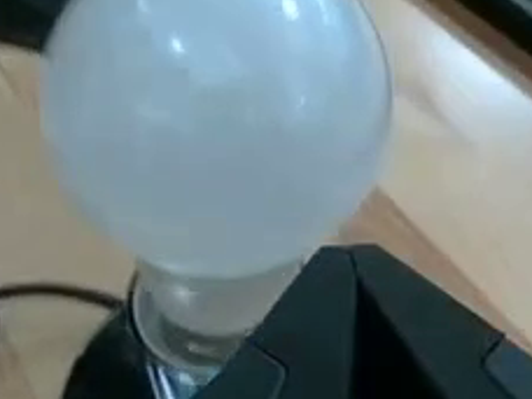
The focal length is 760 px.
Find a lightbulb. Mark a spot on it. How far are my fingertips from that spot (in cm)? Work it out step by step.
Where the fingertips would meet: at (371, 278), depth ≈ 10.9 cm
Lightbulb: at (215, 71), depth ≈ 10.9 cm
Forward = object depth − fingertip depth = 10.9 − 10.9 = 0.0 cm
Right of the fingertips ≈ -2.2 cm
Down from the fingertips ≈ -3.0 cm
Total distance = √(forward² + right² + down²) = √(0.0² + (-2.2)² + (-3.0)²) = 3.7 cm
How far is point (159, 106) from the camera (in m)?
0.109
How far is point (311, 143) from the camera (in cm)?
11.4
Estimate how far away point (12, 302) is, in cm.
25.3
